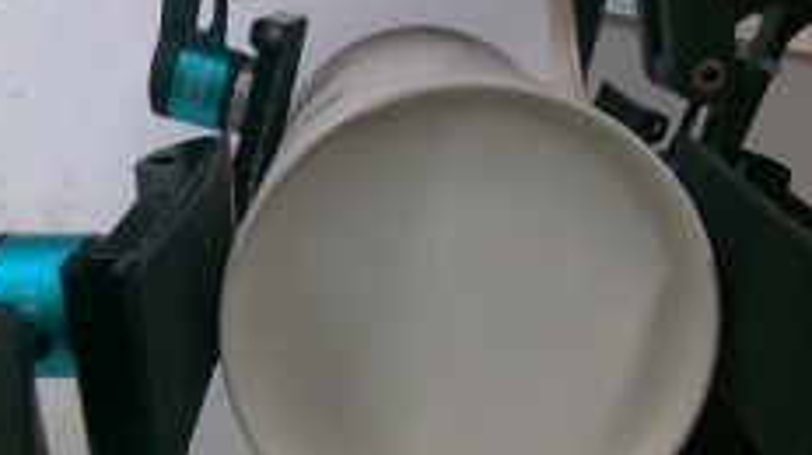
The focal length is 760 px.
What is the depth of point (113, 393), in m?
0.077
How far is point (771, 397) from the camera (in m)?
0.082
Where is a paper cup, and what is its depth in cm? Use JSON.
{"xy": [470, 299], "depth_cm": 8.5}
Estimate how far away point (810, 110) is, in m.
1.085
